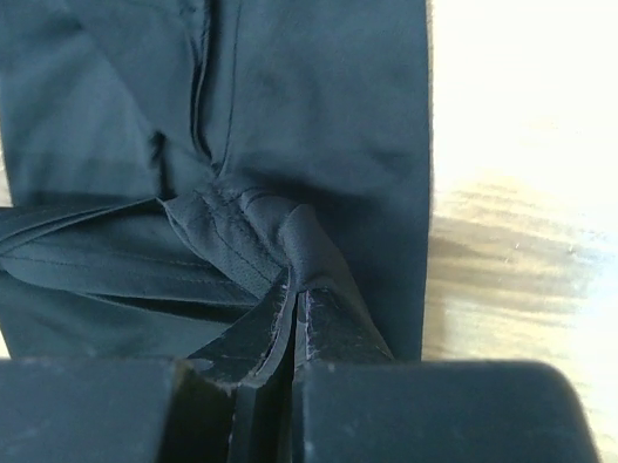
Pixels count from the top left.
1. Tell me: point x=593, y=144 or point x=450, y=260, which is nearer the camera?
Point x=593, y=144.
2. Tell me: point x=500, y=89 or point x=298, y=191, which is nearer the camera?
Point x=500, y=89.
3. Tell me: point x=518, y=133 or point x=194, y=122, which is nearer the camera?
Point x=518, y=133.
